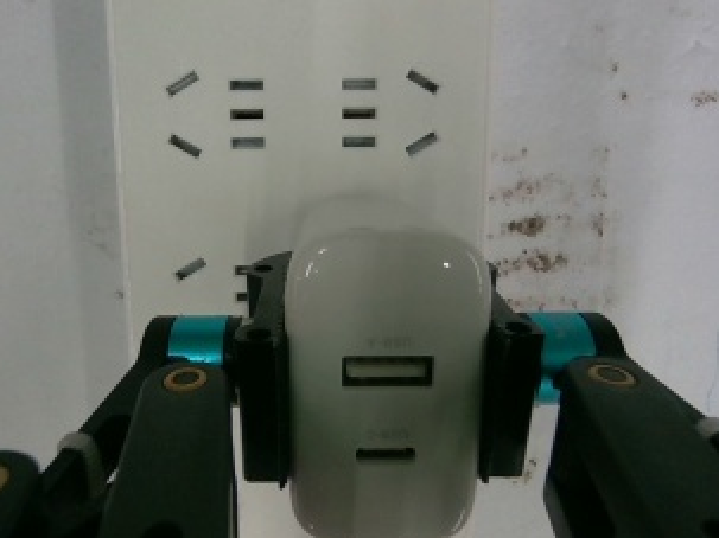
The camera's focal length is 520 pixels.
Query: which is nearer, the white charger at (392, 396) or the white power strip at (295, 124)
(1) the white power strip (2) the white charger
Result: 2
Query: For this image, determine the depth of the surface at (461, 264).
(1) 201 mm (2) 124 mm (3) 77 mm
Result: 3
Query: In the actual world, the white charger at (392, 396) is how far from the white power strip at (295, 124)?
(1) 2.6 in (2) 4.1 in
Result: 1
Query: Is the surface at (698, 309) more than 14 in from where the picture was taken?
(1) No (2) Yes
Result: 1
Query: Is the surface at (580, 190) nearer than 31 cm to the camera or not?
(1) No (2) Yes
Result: 2
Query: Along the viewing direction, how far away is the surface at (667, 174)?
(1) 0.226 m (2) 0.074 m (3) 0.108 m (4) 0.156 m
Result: 4
